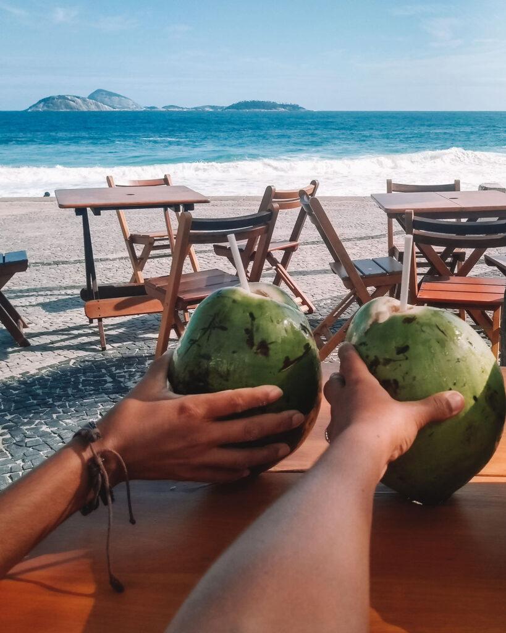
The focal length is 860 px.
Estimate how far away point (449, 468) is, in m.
0.872
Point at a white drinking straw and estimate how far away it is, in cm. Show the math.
Pixel: (406, 271)
Opposite edges: (402, 311), (409, 233)
Apparent size = √((409 − 402)² + (311 − 233)²) = 78 px
True size ≈ 8.2 cm
Depth = focal length × true size ÷ apparent size = 860 × 8.2 ÷ 78 = 90.4 cm
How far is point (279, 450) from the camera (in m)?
0.896
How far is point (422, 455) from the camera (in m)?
0.867
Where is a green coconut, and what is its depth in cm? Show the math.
Pixel: (251, 352)
Opposite edges: (192, 316), (320, 395)
Apparent size = √((320 − 192)² + (395 − 316)²) = 150 px
True size ≈ 16.1 cm
Depth = focal length × true size ÷ apparent size = 860 × 16.1 ÷ 150 = 92.3 cm
